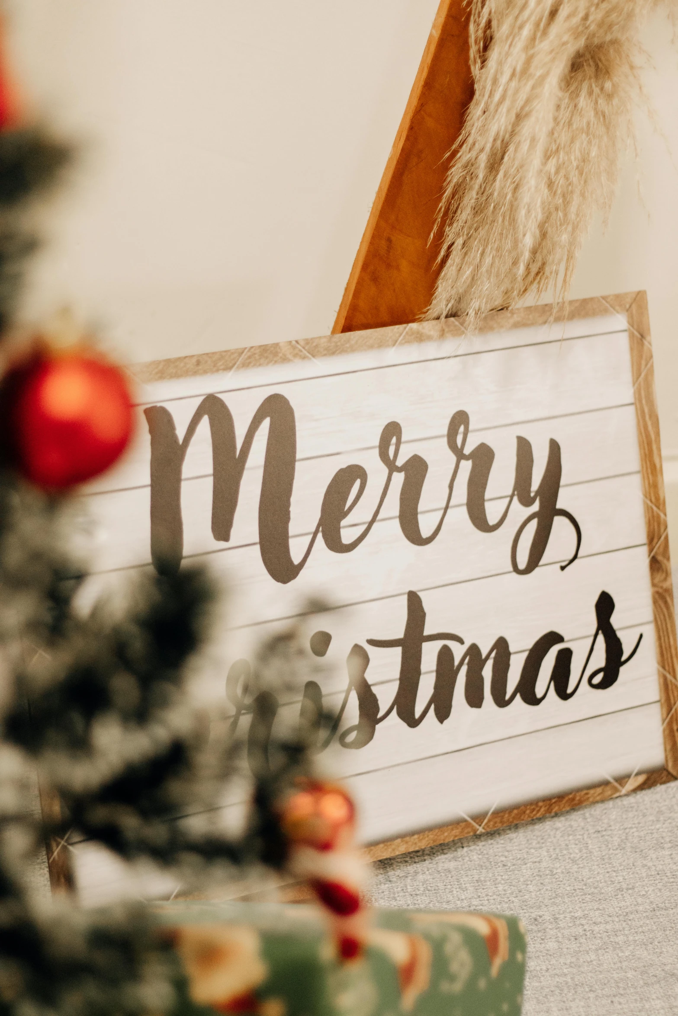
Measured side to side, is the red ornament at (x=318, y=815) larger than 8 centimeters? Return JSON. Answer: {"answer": false}
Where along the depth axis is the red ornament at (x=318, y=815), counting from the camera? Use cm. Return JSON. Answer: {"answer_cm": 48.5}
